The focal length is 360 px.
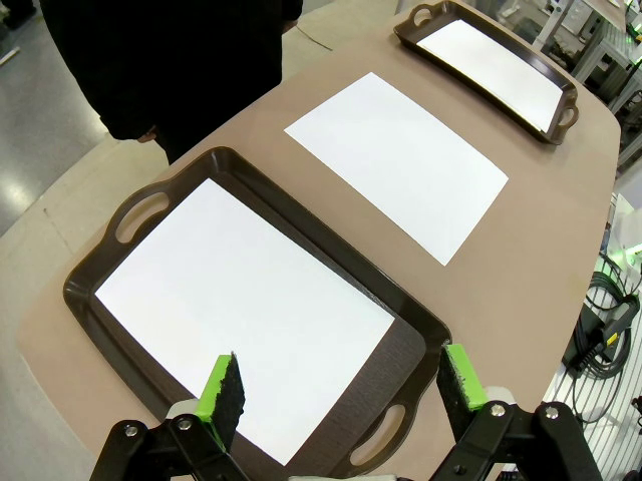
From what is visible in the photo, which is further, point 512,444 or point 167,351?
point 167,351

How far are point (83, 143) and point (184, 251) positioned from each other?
1484 millimetres

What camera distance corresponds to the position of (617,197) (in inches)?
28.98

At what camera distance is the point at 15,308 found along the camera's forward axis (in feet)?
3.660

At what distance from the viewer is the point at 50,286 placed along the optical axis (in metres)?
0.379

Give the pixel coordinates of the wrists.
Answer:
[148, 134]

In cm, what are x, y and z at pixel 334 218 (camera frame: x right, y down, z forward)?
(1.7, -3.4, 46.4)

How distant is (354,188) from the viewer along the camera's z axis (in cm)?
48.5

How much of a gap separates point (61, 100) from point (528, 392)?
2.265 metres

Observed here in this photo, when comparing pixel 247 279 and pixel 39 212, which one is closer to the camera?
pixel 247 279

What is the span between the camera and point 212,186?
454 mm

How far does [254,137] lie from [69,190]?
133.4 cm

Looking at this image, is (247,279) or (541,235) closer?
(247,279)

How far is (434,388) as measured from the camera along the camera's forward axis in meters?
0.394

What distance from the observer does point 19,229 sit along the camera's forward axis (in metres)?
1.239

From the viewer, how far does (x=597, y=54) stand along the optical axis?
129.5 centimetres

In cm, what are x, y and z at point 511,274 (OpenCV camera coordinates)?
(26.8, 4.0, 46.4)

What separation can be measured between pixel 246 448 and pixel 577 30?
11.670 feet
